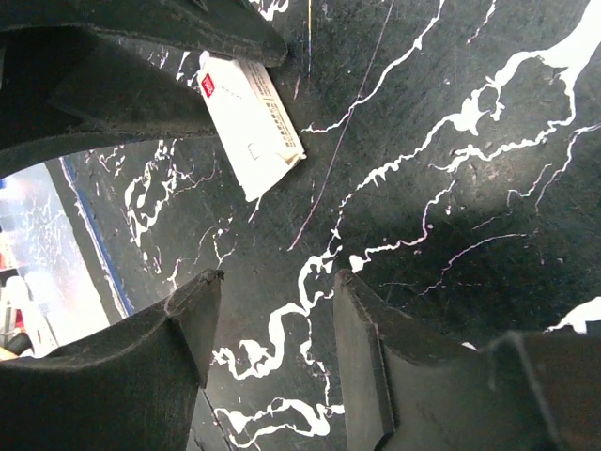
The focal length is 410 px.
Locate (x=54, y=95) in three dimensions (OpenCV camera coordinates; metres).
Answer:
(-0.092, -0.049, 0.150)

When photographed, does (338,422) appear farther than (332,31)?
Yes

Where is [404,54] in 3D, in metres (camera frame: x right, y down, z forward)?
(0.034, -0.056, 0.134)

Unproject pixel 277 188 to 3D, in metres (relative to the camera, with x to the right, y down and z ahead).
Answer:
(-0.011, -0.017, 0.189)

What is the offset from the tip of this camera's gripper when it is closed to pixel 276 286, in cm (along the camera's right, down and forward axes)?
(-0.2, 1.1, 5.5)

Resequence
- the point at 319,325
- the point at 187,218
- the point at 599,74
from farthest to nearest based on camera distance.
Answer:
1. the point at 187,218
2. the point at 319,325
3. the point at 599,74

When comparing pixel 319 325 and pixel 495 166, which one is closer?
pixel 495 166

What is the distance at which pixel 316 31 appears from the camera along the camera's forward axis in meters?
0.157

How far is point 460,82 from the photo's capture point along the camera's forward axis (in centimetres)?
12.3

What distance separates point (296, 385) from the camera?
0.208 m

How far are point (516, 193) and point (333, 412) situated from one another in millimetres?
131

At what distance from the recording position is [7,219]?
26.63 inches

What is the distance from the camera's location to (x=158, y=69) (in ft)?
0.612

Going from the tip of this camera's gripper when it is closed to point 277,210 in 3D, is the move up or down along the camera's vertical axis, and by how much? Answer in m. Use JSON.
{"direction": "up", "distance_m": 0.026}

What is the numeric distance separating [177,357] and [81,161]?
1.088 ft

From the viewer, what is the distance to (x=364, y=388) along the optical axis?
84 millimetres

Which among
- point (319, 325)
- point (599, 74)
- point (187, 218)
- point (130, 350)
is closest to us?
point (130, 350)

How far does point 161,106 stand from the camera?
0.178 metres

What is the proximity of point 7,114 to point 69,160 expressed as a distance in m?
0.277

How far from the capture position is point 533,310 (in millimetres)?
121

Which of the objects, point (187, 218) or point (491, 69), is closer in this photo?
point (491, 69)

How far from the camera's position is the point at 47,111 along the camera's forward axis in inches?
5.74

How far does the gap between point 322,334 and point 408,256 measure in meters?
0.063

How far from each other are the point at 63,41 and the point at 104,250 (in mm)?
239

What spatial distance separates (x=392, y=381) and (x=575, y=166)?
0.273 feet

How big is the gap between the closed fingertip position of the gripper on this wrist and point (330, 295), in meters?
0.039

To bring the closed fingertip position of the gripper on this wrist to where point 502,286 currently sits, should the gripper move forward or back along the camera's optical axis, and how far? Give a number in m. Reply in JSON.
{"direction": "back", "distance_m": 0.023}
